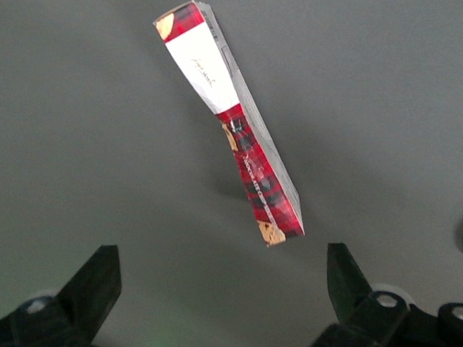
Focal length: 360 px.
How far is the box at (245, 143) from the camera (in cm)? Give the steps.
Physical size ≈ 23.4 cm
Endpoints: (177, 6), (292, 236)
Apparent size = √((292 - 177)² + (236 - 6)²) = 257 px
Distance = focal length × physical size / apparent size = 360 × 23.4 / 257 = 32.8 cm
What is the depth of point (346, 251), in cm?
13.6
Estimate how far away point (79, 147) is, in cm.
43.3
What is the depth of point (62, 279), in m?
0.50
